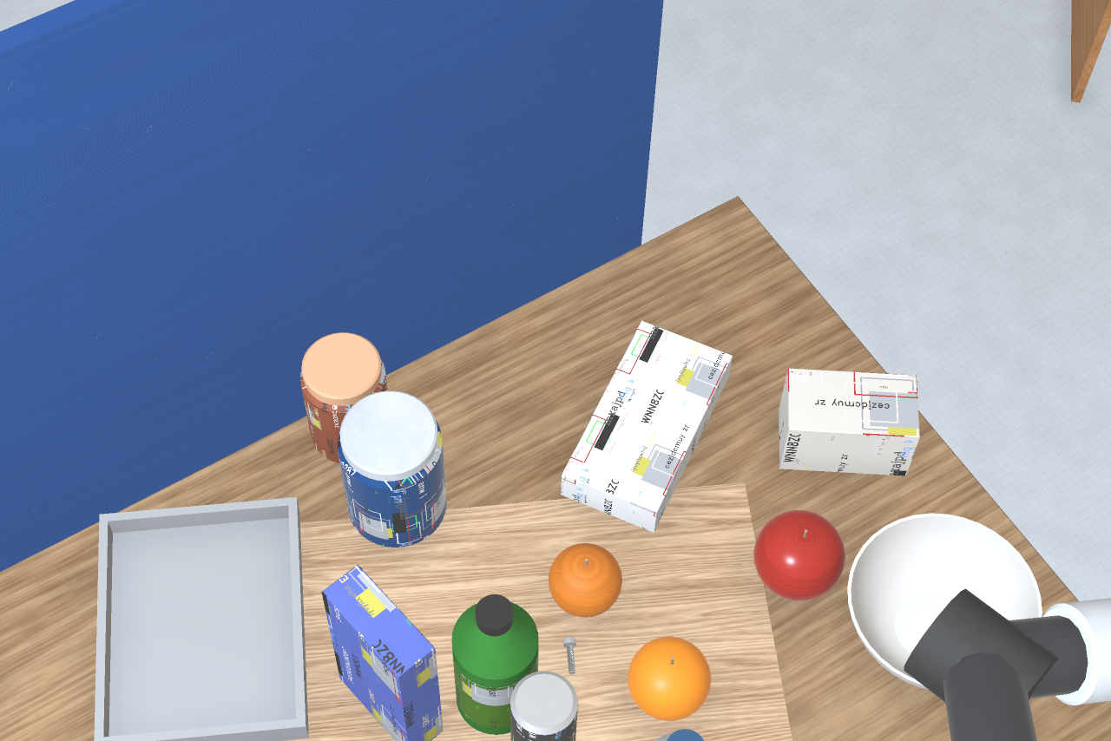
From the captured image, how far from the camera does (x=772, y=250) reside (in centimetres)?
186.6

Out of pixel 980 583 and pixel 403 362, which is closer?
pixel 980 583

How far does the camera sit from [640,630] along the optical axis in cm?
164.7

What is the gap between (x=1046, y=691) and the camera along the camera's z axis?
1.318 meters

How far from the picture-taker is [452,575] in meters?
1.673

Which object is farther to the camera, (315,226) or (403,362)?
(403,362)

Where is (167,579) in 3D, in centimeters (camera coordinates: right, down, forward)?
(-34.3, 18.5, 166.3)

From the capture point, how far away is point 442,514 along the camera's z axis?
1.687 m

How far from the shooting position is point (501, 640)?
1.478 metres

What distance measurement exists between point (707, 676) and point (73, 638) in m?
0.551

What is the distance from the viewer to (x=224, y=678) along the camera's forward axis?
5.297ft

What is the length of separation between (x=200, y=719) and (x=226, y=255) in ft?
1.476

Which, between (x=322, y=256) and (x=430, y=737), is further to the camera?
(x=322, y=256)

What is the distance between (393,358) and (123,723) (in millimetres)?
628

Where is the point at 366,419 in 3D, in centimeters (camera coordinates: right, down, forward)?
(-16.0, 4.2, 159.9)

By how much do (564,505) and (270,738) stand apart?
33.6 cm

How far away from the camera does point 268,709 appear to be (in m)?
1.600
